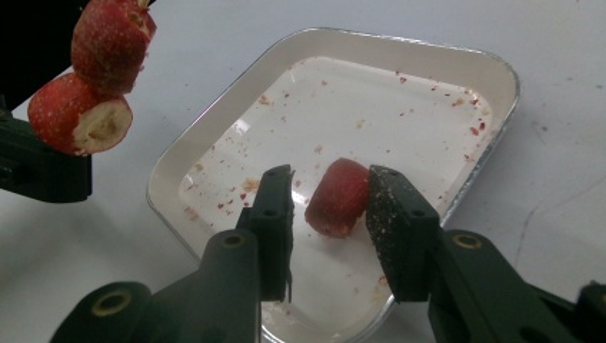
Would you say point column 110, row 112 is behind point column 302, row 93, depth-wise, from the camera's view? (Y/N) N.
Let me check the distance from point column 83, row 237 to point column 336, row 183. About 18.2 centimetres.
In three-dimensional space, how far apart are point column 43, row 132 and point column 110, row 112? About 2.1 centimetres.
How much distance separates the camera from point column 66, row 103? About 10.1 centimetres.
